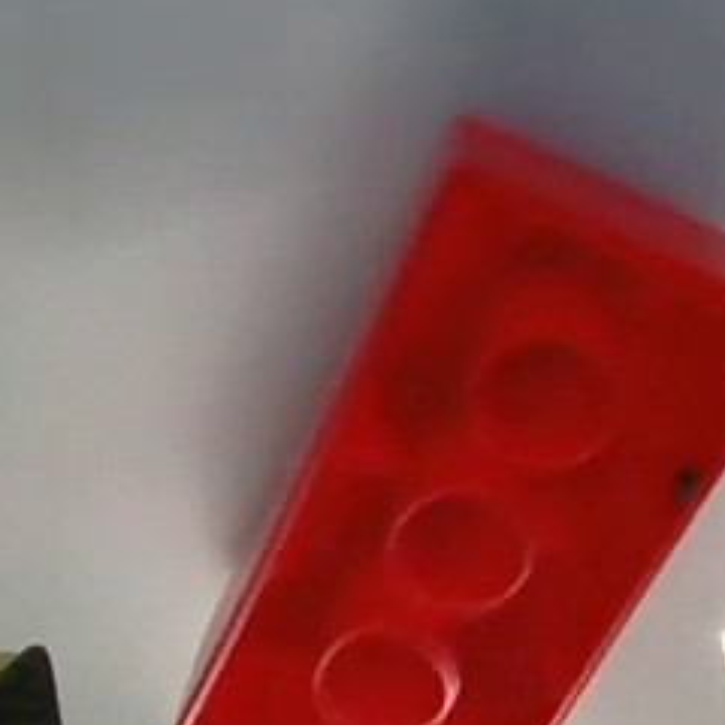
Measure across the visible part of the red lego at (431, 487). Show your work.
Real size ≈ 3.1 cm
Opposite edges: (314, 432), (645, 588)
Size in the image = √((645 − 314)² + (588 − 432)²) = 366 px
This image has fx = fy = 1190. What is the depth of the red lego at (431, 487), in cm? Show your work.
Distance from the camera = focal length × real size / size in the image = 1190 × 3.1 / 366 = 10.1 cm
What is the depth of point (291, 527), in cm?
10.2
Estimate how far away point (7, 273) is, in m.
0.12
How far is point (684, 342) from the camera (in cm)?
9.3
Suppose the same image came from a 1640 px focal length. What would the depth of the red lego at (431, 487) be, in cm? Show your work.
Distance from the camera = focal length × real size / size in the image = 1640 × 3.1 / 366 = 13.9 cm
